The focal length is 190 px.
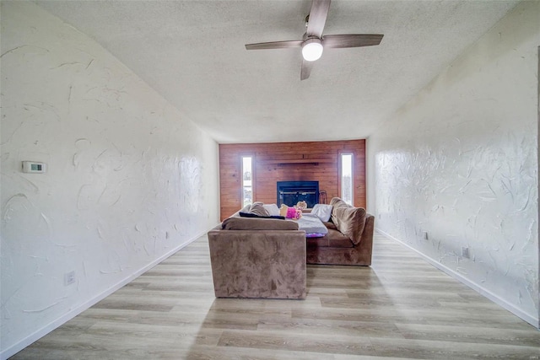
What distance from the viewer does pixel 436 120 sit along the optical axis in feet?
8.36

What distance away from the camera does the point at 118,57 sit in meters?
2.09

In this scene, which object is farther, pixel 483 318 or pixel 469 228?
pixel 469 228

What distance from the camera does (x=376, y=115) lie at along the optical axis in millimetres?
3771

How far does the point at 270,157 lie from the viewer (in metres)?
5.96

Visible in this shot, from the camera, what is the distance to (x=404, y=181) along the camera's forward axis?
3379mm

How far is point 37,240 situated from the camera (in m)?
1.47

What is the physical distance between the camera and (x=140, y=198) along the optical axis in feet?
8.26

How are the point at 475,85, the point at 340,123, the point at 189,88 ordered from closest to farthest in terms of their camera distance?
the point at 475,85
the point at 189,88
the point at 340,123

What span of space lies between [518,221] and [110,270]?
12.8 ft

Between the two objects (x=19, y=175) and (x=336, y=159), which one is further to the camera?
(x=336, y=159)

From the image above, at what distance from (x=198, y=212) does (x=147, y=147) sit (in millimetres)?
2125

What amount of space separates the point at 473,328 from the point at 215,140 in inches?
226

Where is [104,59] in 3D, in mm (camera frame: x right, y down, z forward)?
(-1723, -1254, 1994)

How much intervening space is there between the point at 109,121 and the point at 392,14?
2.88m

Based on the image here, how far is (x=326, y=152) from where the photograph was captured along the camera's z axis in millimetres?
5801

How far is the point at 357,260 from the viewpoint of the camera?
267 centimetres

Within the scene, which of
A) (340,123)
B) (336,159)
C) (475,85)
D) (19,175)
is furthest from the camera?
(336,159)

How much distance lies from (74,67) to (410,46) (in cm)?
321

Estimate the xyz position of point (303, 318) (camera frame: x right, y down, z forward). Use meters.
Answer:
(0.29, 1.20, 1.66)

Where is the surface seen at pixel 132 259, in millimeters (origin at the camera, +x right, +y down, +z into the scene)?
(-1699, 977, 2363)

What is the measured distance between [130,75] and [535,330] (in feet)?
14.9

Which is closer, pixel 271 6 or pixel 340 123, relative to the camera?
pixel 271 6
